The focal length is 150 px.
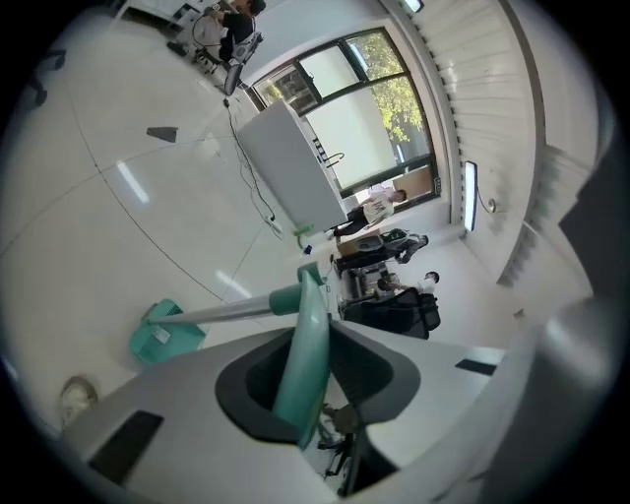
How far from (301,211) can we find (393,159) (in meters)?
3.86

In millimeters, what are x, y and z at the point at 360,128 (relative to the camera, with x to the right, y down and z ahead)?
(1239, -3627, 3658)

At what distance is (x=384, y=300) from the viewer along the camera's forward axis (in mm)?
2124

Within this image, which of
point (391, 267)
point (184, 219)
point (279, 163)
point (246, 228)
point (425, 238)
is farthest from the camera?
point (391, 267)

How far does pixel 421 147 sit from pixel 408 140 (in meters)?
0.57

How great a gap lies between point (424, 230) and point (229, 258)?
246.86 inches

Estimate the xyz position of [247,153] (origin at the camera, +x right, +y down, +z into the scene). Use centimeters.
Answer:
(-116.5, -158.0, 205.4)

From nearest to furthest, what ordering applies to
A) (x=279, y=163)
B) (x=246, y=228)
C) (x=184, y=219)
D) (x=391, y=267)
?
(x=184, y=219)
(x=246, y=228)
(x=279, y=163)
(x=391, y=267)

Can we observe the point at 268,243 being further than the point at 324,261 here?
No

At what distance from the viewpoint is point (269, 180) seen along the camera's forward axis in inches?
90.23

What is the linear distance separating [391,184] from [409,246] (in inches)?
97.86

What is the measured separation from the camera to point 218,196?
51.53 inches

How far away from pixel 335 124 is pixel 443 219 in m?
5.10

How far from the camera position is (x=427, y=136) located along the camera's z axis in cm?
347.6

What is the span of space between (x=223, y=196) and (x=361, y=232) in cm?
474.4

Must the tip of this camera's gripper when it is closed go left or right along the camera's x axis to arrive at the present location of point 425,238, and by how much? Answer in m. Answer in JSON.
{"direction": "right", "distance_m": 2.876}

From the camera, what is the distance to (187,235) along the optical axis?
2.970 ft

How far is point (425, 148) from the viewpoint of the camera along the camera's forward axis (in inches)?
148.70

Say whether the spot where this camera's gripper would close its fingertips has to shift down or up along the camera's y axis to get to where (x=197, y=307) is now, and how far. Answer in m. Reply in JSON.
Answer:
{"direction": "down", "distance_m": 0.338}

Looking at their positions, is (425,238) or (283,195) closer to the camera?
(283,195)

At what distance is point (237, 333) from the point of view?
103.9 centimetres

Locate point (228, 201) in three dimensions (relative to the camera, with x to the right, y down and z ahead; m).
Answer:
(-0.968, -0.522, 1.424)

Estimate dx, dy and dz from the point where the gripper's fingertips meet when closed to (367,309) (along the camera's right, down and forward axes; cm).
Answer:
(73.1, 85.8, 202.3)

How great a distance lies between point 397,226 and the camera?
505.3 cm

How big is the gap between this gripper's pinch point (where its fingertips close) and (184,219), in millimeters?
1349

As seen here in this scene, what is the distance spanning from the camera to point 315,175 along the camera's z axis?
2217 millimetres

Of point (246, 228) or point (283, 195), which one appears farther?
point (283, 195)
